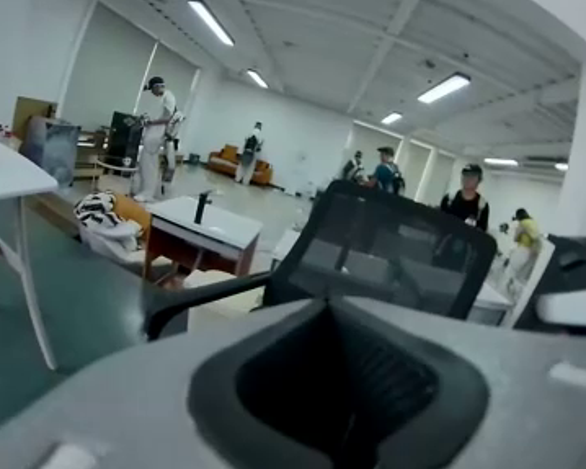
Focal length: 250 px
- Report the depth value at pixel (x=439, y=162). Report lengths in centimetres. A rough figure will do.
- 448 cm from the camera.
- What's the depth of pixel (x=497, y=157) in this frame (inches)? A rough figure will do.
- 155 in, roughly.
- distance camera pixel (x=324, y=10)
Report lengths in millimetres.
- Estimated at 1972 mm.
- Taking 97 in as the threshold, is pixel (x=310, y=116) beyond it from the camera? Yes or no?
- yes
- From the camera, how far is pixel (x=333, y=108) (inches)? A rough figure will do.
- 173 in from the camera.
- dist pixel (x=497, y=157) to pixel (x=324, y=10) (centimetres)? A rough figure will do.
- My estimate is 450 cm.
